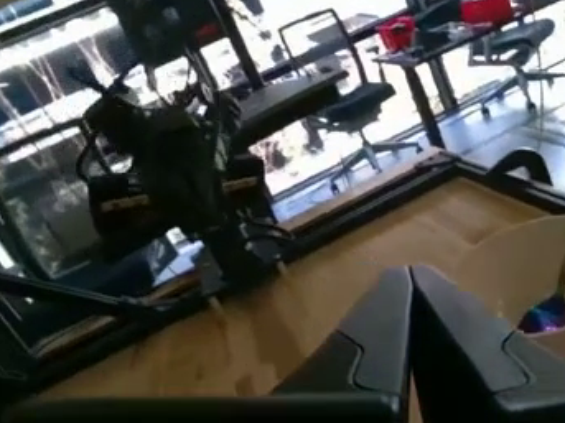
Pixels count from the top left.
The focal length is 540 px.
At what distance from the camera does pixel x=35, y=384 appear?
0.80 m
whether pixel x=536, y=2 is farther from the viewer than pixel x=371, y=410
yes
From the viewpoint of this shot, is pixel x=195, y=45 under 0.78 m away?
no
